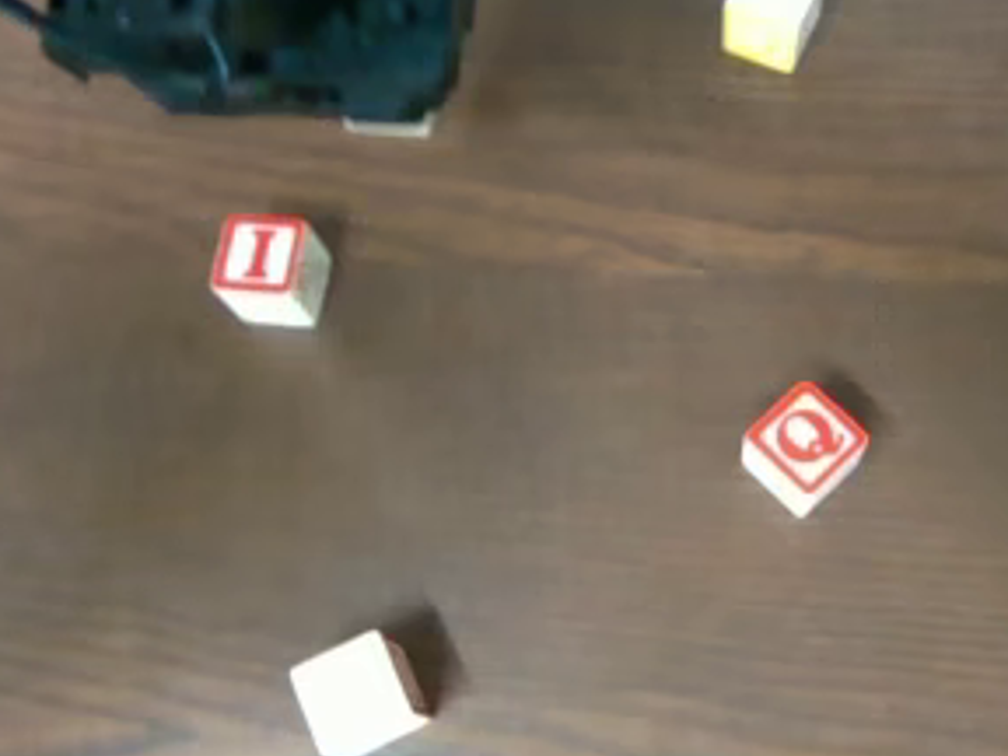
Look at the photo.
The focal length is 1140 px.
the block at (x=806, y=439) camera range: 37 centimeters
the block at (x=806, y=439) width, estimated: 3 centimeters
